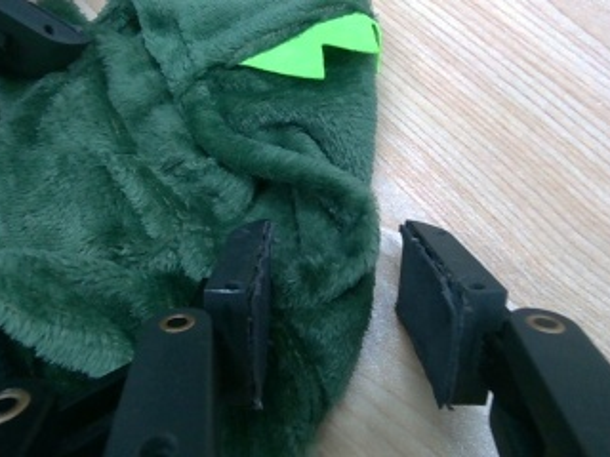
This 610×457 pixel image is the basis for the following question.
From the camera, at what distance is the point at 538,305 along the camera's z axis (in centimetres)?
10.7

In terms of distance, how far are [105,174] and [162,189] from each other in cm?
1.4

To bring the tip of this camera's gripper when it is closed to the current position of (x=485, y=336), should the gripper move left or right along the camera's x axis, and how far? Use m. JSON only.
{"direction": "right", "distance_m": 0.022}

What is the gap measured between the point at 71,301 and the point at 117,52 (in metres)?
0.072

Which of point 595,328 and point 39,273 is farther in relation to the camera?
point 595,328

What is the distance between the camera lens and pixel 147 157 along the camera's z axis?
0.099m

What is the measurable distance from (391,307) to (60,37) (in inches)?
4.16

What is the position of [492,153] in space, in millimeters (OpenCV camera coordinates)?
(55, -22, 122)

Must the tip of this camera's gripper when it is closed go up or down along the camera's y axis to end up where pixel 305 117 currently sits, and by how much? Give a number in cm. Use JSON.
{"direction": "up", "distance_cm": 3.3}

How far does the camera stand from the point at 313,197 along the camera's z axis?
95 millimetres

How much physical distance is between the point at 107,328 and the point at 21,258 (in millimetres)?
21

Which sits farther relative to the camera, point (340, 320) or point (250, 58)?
point (250, 58)

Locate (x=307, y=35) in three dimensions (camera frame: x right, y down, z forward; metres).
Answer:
(0.001, -0.054, 0.115)

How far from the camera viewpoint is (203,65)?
102 mm

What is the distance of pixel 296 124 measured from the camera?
9.9 centimetres

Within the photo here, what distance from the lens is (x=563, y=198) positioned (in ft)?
0.382

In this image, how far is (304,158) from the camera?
9.3 cm

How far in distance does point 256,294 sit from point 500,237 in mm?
75

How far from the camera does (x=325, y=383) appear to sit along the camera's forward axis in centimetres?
8.4

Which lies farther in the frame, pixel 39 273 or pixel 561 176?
pixel 561 176

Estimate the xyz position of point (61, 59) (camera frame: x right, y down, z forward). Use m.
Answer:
(-0.062, -0.043, 0.105)

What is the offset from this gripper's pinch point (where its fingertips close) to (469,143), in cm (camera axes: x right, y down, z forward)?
(4.1, -3.2, 1.2)

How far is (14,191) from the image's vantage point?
0.093m

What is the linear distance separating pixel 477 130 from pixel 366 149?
45mm

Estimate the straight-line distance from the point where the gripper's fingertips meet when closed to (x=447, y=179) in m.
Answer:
0.040
